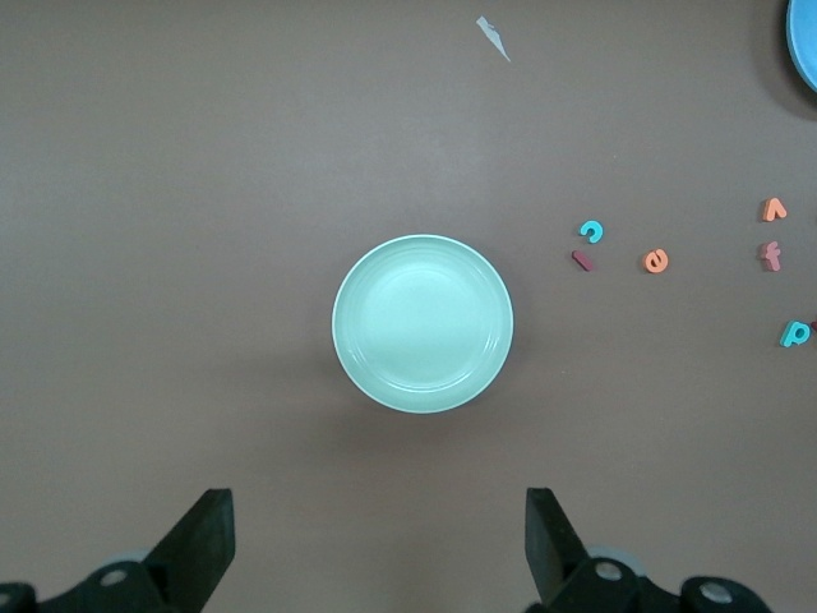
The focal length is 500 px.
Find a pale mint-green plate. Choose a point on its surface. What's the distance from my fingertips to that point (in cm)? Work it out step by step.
Where the fingertips would meet: pixel (381, 499), depth ≈ 16.4 cm
Pale mint-green plate: pixel (424, 313), depth ≈ 55.7 cm
Ahead = object depth - fingertip depth = 55.7 - 16.4 = 39.3 cm
Right of the fingertips ≈ 2.4 cm
Down from the fingertips ≈ -6.1 cm
Total distance = sqrt(ahead^2 + right^2 + down^2) = sqrt(39.3^2 + 2.4^2 + (-6.1)^2) = 39.8 cm
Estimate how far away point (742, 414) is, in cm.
58.7
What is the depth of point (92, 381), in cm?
56.5
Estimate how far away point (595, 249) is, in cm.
55.7
